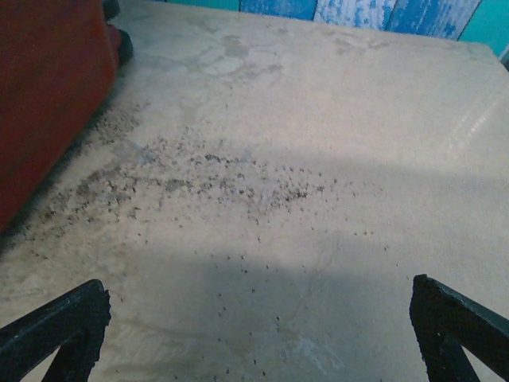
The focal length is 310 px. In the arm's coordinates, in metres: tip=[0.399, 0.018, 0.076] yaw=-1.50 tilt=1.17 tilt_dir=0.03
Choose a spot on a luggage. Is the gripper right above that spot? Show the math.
Luggage: at (48, 87)
Where the gripper would land: (244, 349)
Error right in the picture ≈ -0.119 m
Error up in the picture ≈ 0.119 m
Picture right, in the arm's axes = (cos(yaw), sin(yaw)) = (cos(-1.50), sin(-1.50)) = (0.071, -0.997)
Picture up, in the arm's axes = (-sin(yaw), cos(yaw)) = (0.997, 0.071)
Move = error right * picture right + error up * picture up = -0.119 * (0.071, -0.997) + 0.119 * (0.997, 0.071) = (0.110, 0.127) m
Target = tip + move = (0.399, 0.018) + (0.110, 0.127) = (0.509, 0.145) m
Length of the move = sqrt(0.110^2 + 0.127^2) = 0.168 m
Lined up (within 0.02 m)? 0.168 >= 0.02, so no
